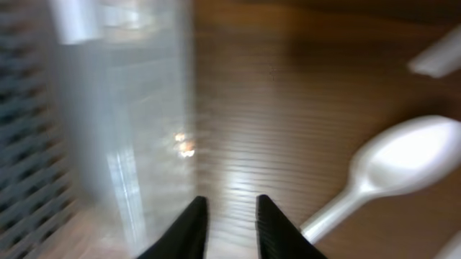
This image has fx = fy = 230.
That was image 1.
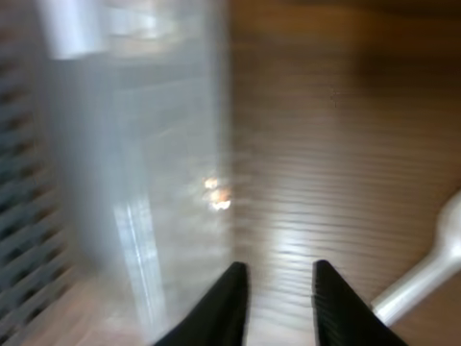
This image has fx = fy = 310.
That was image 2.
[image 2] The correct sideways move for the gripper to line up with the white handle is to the right.
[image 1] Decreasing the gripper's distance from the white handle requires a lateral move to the right.
